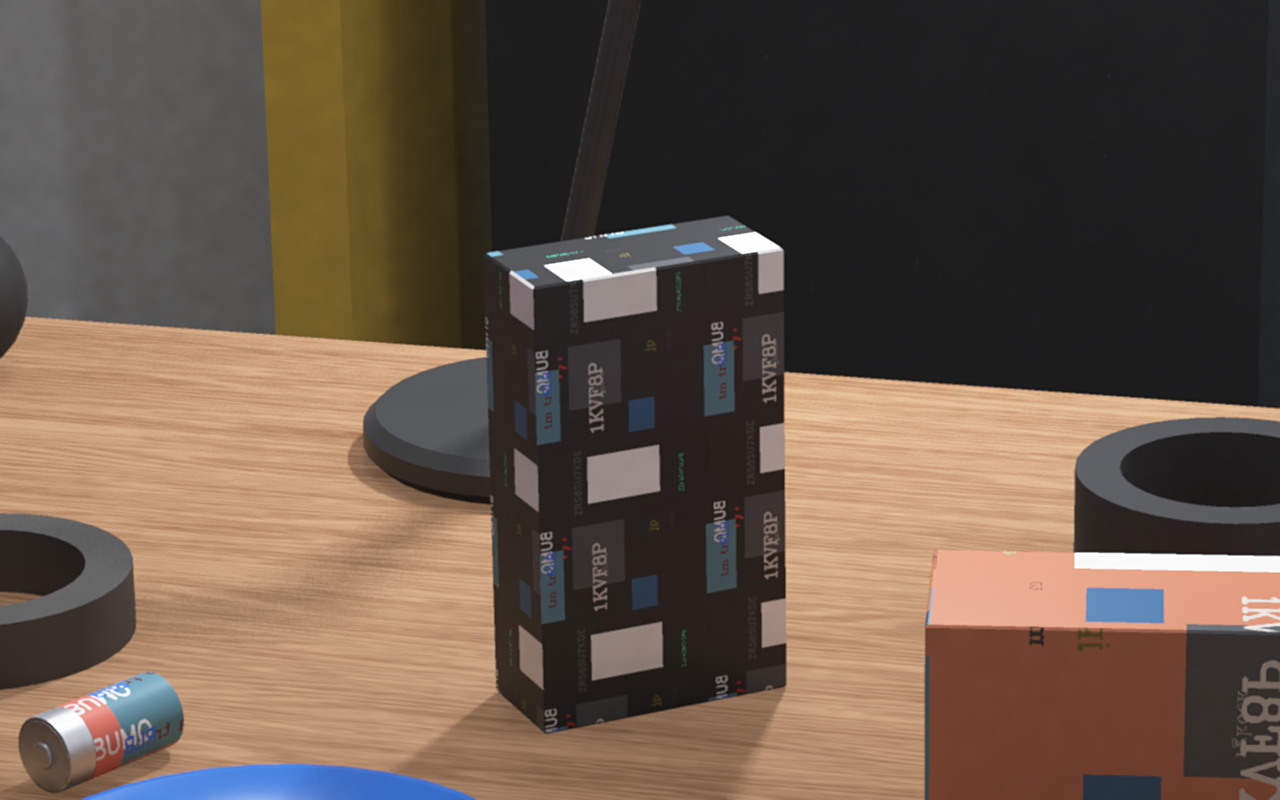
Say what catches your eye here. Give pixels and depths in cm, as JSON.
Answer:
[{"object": "battery", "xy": [100, 732], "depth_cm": 157.9}]

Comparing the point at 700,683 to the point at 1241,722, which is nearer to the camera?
the point at 1241,722

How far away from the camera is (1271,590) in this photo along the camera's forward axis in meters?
1.53

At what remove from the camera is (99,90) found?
417.9cm

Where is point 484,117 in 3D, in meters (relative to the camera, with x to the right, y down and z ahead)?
(-0.116, -0.210, 3.627)

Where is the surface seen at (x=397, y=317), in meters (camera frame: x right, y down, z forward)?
(-0.172, -0.059, 3.457)

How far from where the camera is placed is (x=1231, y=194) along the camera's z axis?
3.24 metres

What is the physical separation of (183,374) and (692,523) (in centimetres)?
40.8

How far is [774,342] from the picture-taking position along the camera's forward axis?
1.61 meters

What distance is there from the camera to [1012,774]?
4.983ft

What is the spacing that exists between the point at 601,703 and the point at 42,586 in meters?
0.24

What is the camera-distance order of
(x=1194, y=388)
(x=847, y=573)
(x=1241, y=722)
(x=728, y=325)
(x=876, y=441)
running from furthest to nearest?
(x=1194, y=388), (x=876, y=441), (x=847, y=573), (x=728, y=325), (x=1241, y=722)

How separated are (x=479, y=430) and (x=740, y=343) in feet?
0.86

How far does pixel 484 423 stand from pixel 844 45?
1.46m

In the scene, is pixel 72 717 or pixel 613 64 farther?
pixel 613 64

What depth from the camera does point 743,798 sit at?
1569mm

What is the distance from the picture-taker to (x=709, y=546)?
1.62 m

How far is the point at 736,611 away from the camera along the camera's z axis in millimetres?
1637
